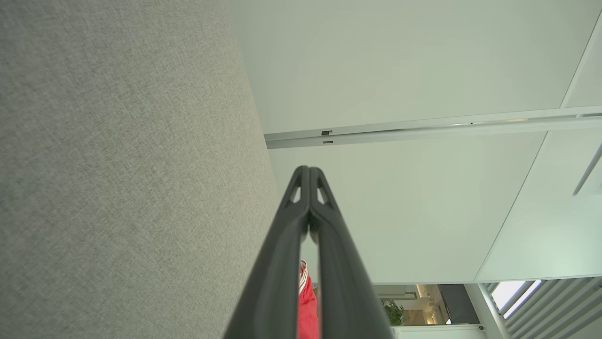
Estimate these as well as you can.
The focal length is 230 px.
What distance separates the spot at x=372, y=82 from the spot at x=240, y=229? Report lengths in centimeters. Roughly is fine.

~49 centimeters

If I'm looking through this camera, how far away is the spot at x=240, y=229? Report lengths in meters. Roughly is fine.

~0.30 meters

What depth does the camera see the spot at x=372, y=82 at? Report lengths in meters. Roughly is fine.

~0.59 meters

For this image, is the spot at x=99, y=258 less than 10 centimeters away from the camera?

No

